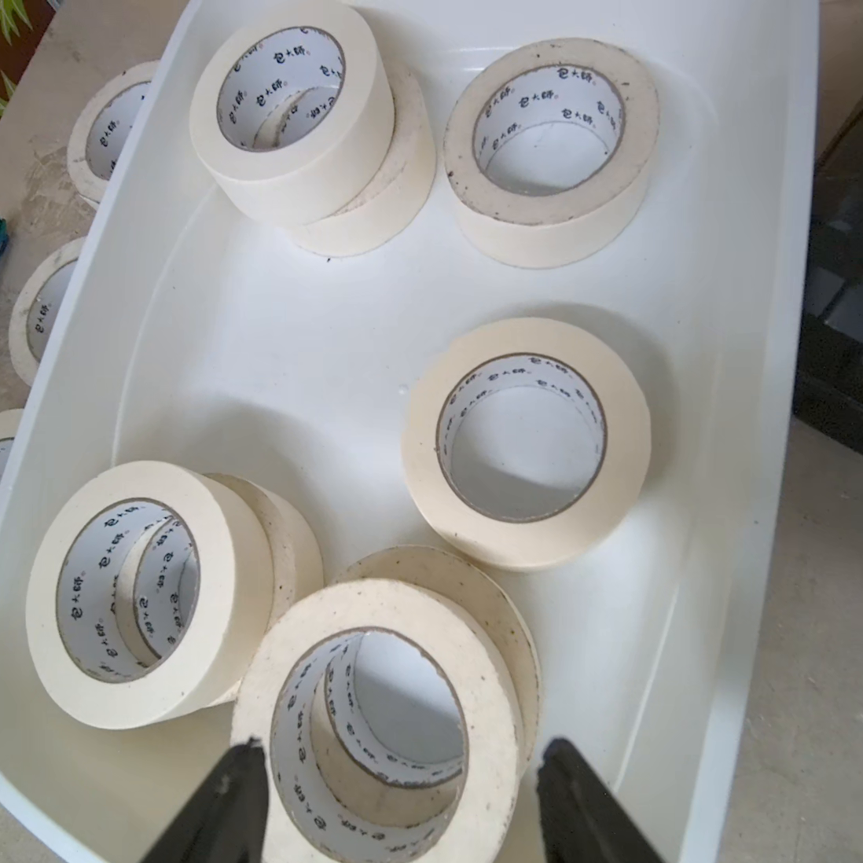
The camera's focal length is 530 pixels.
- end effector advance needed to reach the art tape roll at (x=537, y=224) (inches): 9.5
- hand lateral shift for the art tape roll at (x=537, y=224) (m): 0.072 right
